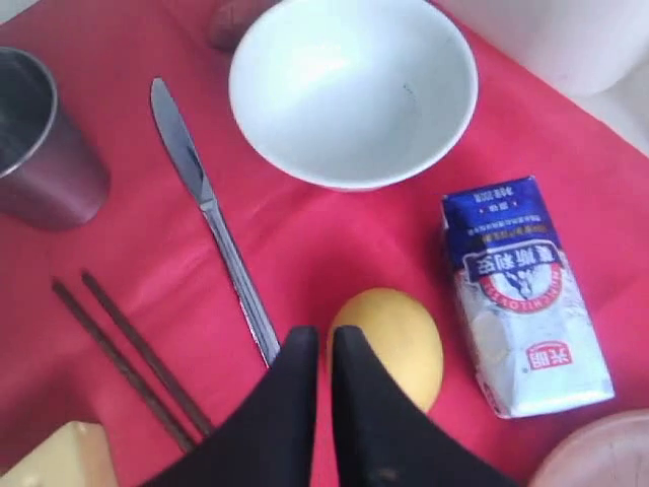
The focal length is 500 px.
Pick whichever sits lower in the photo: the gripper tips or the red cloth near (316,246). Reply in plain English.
In the photo, the gripper tips appear lower than the red cloth near (316,246).

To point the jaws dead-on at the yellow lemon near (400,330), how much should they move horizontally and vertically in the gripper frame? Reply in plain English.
The alignment correction needed for the yellow lemon near (400,330) in the gripper's own frame is 0.033 metres right and 0.046 metres down.

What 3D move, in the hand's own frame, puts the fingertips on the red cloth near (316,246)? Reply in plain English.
Measured from the fingertips in the end effector's frame, the red cloth near (316,246) lies 0.003 metres left, 0.036 metres down and 0.158 metres forward.

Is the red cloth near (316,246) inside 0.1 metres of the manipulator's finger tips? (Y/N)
N

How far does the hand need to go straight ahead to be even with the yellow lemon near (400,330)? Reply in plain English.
The approach-axis offset between the TCP and the yellow lemon near (400,330) is 0.086 metres.

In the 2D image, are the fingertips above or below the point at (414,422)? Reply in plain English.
In the 2D image, the fingertips are above the point at (414,422).

